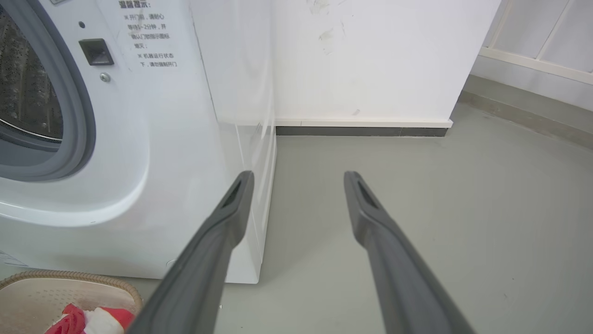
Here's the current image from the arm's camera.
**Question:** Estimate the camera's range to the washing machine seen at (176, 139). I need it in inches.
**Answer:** approximately 9.2 in

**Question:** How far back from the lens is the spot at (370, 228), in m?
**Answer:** approximately 0.084 m

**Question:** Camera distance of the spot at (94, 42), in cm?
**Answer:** approximately 19.1 cm

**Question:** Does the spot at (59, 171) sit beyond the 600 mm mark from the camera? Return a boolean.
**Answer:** false

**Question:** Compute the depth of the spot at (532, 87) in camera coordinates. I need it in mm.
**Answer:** approximately 1107 mm

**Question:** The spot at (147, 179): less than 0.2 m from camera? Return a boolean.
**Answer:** false

